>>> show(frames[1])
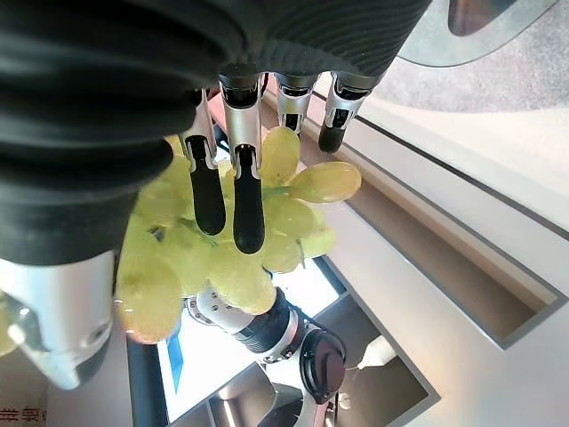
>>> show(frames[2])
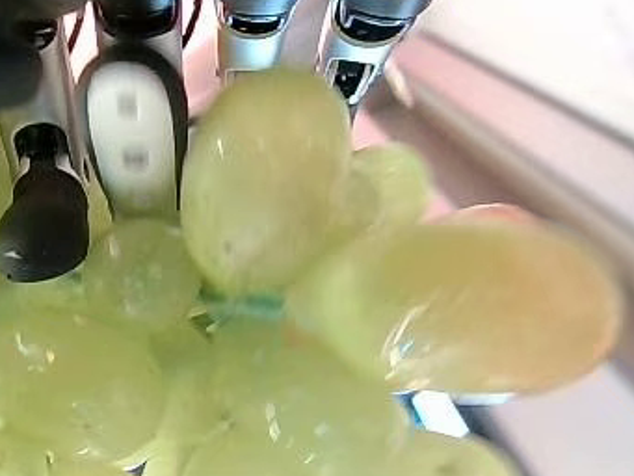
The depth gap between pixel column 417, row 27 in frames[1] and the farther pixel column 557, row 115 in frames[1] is 0.234 m.
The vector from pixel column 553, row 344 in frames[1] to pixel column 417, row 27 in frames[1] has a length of 1.147 m.
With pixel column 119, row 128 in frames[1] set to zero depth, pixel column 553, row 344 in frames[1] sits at 0.925 m.
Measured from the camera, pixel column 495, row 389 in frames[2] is 0.097 m away.
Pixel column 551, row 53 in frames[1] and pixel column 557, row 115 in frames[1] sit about 0.197 m from each other.
